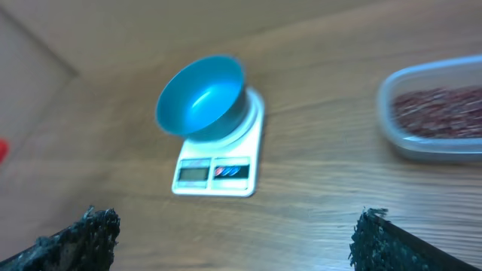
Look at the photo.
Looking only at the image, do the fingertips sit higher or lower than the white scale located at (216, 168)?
lower
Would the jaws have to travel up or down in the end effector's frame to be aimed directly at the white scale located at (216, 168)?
down
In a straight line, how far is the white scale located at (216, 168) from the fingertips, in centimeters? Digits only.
32.2
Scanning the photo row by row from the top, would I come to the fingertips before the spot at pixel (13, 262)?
yes
